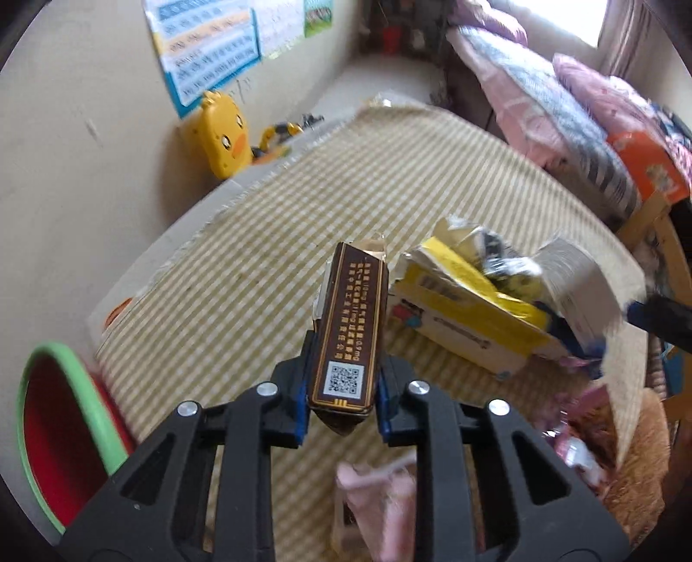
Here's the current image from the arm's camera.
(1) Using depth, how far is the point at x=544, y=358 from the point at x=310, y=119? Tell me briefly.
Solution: Roughly 105.5 cm.
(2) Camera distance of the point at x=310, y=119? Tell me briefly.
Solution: I'd say 92.4 cm.
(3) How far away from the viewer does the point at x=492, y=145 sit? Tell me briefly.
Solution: It's roughly 28.9 cm from the lens.
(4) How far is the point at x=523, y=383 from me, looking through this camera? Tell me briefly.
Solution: 15.4 cm, roughly.
